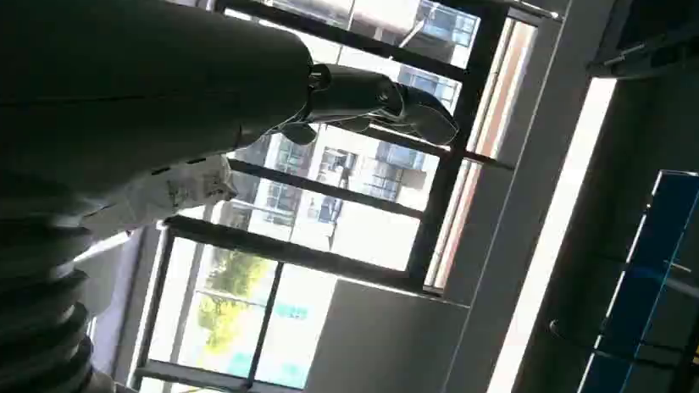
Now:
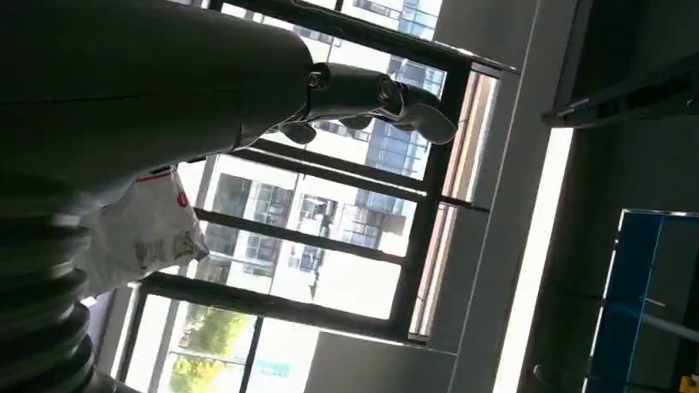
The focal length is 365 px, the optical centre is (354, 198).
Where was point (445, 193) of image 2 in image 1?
[469, 148]
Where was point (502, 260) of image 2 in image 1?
[523, 219]
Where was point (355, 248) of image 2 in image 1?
[374, 201]
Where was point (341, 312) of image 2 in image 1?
[359, 263]
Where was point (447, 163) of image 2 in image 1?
[474, 117]
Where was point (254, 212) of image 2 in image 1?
[275, 162]
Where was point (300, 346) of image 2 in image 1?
[318, 292]
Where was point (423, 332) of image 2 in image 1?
[438, 285]
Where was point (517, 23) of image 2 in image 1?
out of view
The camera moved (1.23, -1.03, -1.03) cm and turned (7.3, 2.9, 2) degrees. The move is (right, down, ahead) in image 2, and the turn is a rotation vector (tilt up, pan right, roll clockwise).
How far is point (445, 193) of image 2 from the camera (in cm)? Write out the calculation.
Same point in image 1: (469, 148)
Lens distortion: small
Without the rotation = (469, 148) rotated by (-7.3, -2.9, -2) degrees = (447, 192)
Disparity in x = 447 - 445 = 2 px, too small to triangulate
Depth by eye ~ 242.2 cm
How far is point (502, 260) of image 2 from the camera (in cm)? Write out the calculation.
Same point in image 1: (523, 219)
Lens distortion: small
Without the rotation = (523, 219) rotated by (-7.3, -2.9, -2) degrees = (505, 260)
Disparity in x = 505 - 502 = 3 px, too small to triangulate
Depth by eye ~ 226.5 cm
